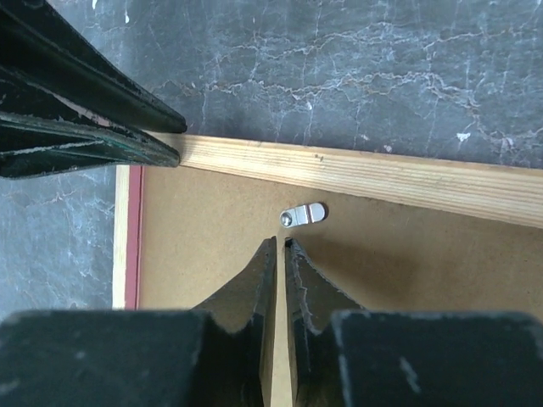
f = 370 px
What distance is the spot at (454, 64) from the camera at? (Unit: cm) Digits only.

12.1

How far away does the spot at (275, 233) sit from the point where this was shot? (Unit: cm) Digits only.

16.1

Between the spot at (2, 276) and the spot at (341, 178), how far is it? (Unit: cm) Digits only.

47.3

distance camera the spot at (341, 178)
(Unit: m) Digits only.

0.128

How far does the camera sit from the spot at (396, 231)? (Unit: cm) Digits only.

12.6

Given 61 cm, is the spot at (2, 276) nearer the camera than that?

Yes

